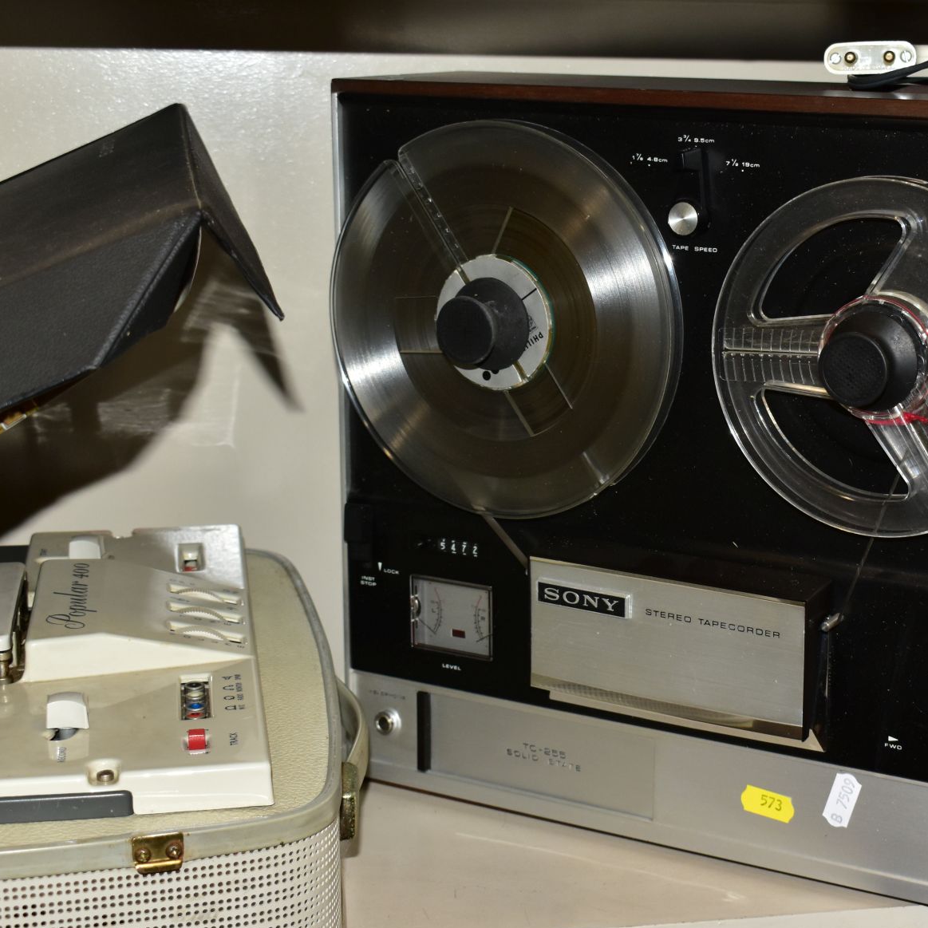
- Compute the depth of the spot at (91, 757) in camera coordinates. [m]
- Around 0.830 m.
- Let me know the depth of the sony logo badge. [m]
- Around 0.976 m.
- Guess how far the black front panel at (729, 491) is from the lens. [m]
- Around 0.957 m.
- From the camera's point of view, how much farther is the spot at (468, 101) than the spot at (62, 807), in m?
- Around 0.160 m.
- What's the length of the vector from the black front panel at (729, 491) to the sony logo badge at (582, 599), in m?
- Around 0.084 m.
